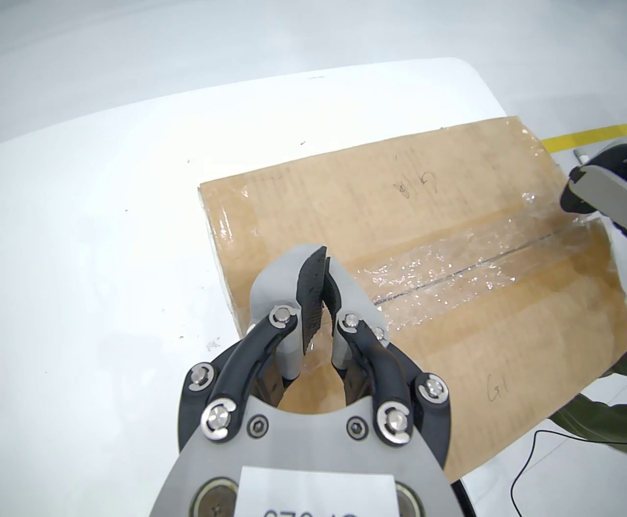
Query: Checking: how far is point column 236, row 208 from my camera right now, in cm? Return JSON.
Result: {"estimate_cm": 16.0}
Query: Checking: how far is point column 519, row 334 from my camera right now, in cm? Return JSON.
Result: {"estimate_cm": 16.3}
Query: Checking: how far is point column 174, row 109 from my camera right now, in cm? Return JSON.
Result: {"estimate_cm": 36.3}
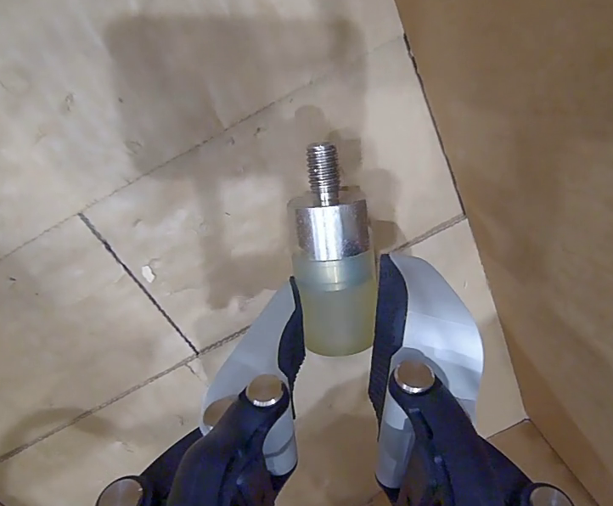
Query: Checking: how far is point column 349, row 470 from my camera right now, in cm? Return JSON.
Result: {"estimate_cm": 18.0}
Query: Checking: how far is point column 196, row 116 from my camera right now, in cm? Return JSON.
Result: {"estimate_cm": 12.0}
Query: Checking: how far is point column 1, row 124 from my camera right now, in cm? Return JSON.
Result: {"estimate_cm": 11.6}
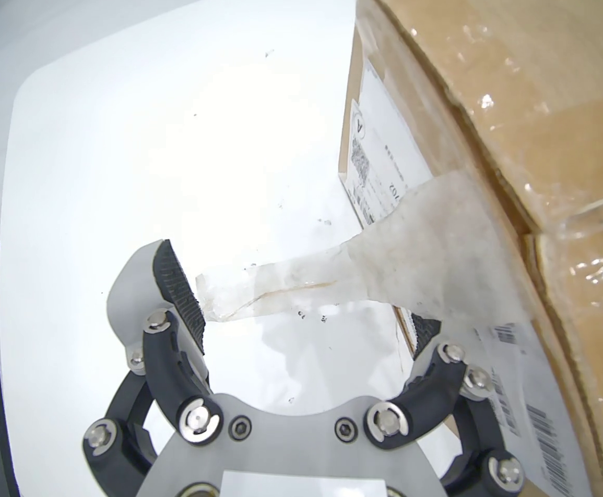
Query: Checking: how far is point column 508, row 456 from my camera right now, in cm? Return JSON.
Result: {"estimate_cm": 6.2}
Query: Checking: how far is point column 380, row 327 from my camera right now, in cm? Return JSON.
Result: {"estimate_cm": 22.2}
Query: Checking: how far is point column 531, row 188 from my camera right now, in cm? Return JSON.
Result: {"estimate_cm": 7.1}
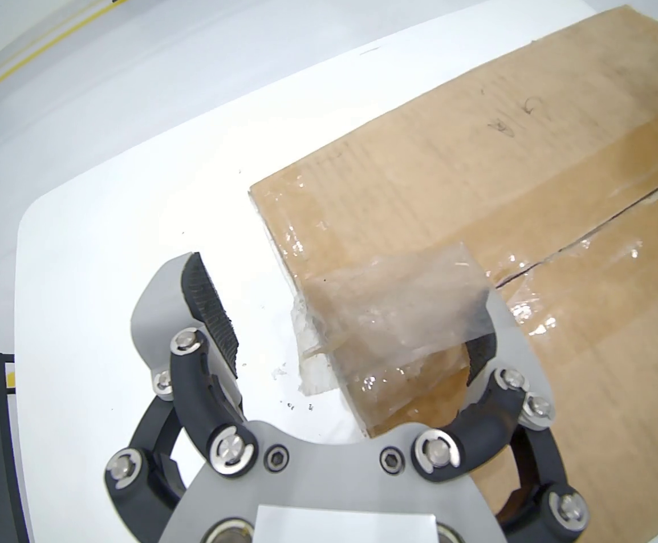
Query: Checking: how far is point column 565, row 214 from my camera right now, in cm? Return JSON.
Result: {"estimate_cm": 13.1}
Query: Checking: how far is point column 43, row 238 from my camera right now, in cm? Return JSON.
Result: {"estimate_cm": 39.2}
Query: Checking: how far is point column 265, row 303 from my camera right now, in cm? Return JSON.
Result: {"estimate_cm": 31.2}
